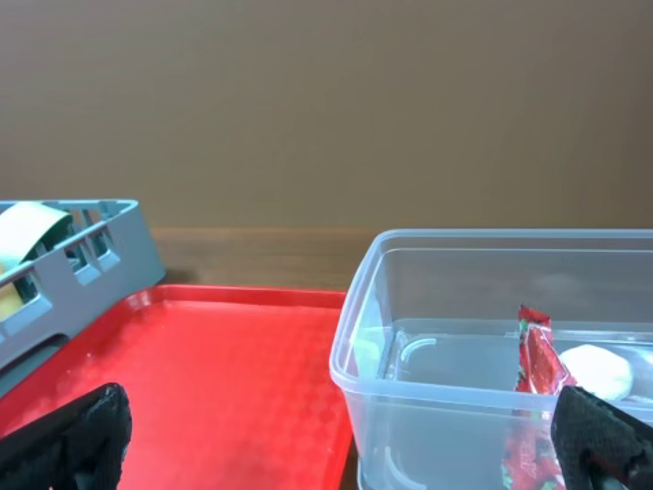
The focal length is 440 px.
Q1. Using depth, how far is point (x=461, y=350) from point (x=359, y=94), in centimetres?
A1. Best guess: 34.1 centimetres.

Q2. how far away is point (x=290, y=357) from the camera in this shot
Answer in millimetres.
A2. Roughly 397 millimetres.

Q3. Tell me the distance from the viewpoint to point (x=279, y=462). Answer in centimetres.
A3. Depth: 30.0 centimetres.

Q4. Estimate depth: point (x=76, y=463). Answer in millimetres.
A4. Approximately 79 millimetres.

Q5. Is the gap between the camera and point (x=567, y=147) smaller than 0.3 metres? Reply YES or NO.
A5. NO

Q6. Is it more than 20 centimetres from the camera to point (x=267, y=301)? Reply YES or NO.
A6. YES

